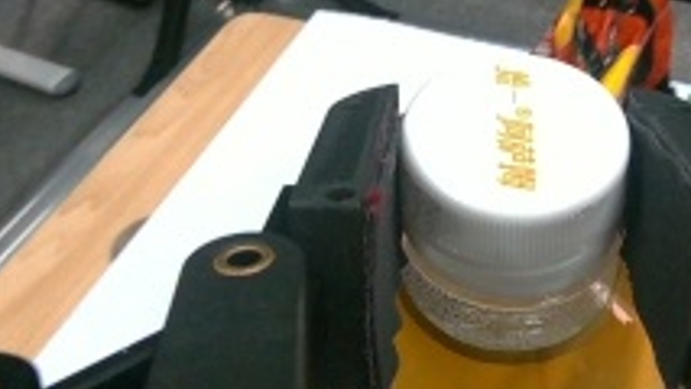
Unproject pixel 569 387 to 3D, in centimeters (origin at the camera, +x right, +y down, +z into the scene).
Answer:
(3.4, 2.9, 10.6)

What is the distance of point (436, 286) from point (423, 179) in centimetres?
1.6

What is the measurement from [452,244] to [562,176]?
1.7 centimetres

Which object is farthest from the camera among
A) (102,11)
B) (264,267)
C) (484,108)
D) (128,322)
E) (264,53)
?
(102,11)

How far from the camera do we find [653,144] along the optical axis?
85 millimetres

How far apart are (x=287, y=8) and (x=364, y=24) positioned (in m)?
1.121

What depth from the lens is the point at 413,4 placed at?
157.0 cm

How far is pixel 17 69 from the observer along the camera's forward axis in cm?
161.1

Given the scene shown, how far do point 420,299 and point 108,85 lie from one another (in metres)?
1.592

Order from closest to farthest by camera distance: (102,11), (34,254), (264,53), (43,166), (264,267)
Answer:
(264,267)
(34,254)
(264,53)
(43,166)
(102,11)

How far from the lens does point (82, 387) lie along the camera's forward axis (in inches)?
2.81

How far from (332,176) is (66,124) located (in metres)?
1.561

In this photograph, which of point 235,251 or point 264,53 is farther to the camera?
point 264,53

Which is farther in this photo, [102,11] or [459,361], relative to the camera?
[102,11]

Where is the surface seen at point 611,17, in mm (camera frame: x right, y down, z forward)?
(116, -77, 290)

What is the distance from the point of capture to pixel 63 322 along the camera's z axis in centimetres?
48.2

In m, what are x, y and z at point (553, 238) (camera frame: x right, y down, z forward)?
(0.026, 0.006, 0.087)

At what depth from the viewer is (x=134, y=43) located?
1667 millimetres

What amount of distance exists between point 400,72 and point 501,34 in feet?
3.271

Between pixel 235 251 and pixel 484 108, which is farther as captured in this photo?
pixel 484 108

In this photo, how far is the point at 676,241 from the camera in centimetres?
7.9

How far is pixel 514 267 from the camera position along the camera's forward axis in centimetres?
8.9

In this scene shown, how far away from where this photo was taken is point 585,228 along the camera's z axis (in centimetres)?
8.7
